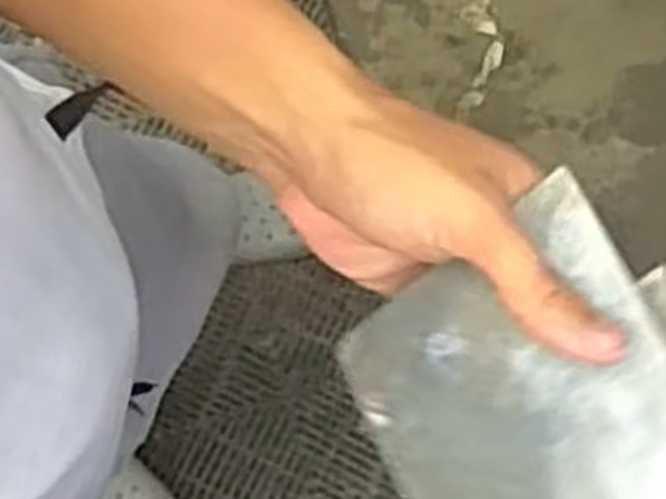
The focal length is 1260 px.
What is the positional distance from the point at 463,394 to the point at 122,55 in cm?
17.1

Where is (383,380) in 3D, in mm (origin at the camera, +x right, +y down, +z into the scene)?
(17, 45, 437)

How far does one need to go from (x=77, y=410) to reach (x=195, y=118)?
135 mm

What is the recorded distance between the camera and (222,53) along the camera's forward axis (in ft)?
1.44

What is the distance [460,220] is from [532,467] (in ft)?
0.29

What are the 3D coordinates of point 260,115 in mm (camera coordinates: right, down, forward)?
(-25, -47, 438)

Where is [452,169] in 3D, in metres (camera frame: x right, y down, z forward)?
(0.038, -0.026, 0.406)

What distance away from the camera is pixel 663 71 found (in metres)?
1.72

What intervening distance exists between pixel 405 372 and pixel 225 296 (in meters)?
1.14

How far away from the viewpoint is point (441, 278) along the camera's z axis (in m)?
0.43

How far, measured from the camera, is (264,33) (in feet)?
1.42

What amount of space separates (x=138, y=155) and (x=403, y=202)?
62.3cm

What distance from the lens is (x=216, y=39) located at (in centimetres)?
43.7

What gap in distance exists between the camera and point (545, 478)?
0.42 meters

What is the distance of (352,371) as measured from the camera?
44.0 cm

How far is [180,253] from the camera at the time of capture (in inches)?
37.76

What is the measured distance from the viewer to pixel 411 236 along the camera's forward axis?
40.9 centimetres
